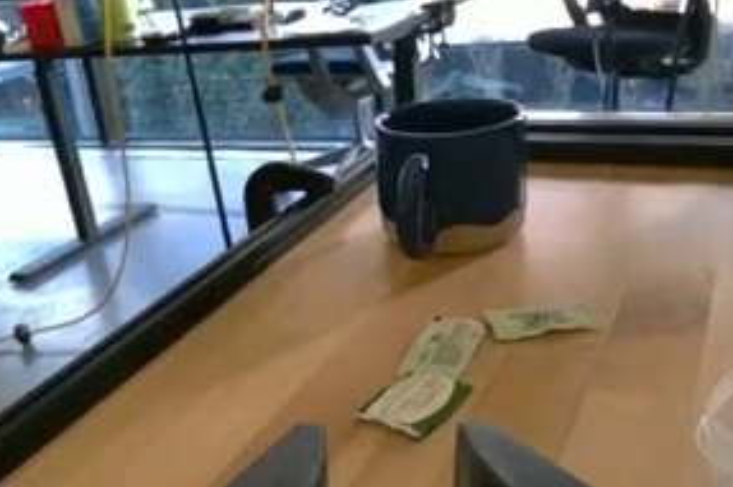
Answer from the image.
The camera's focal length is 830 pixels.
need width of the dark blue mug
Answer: 101mm.
